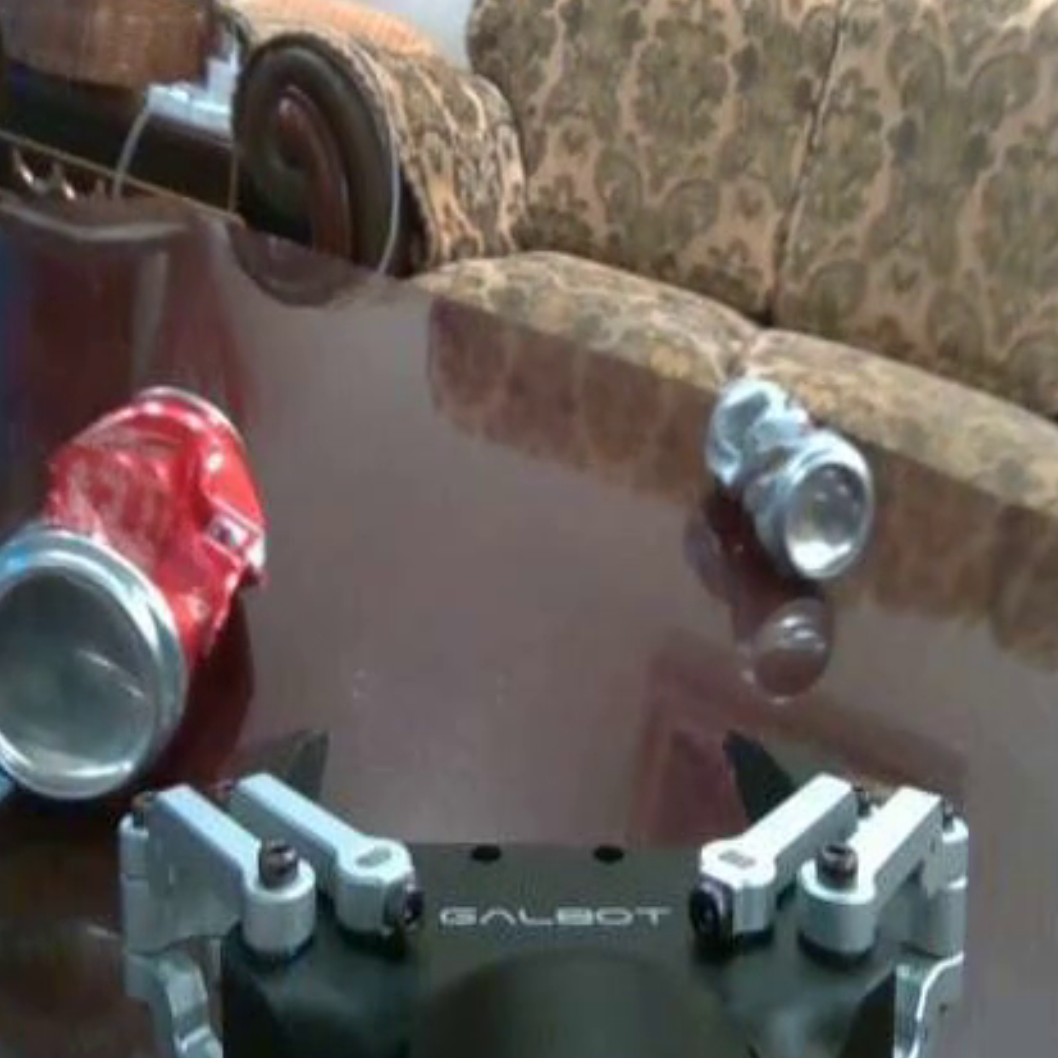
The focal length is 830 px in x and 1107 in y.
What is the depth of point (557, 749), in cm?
27.5
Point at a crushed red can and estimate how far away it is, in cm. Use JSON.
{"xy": [85, 623], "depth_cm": 19.6}
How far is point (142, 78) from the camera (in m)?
1.687
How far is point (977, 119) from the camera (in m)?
1.498
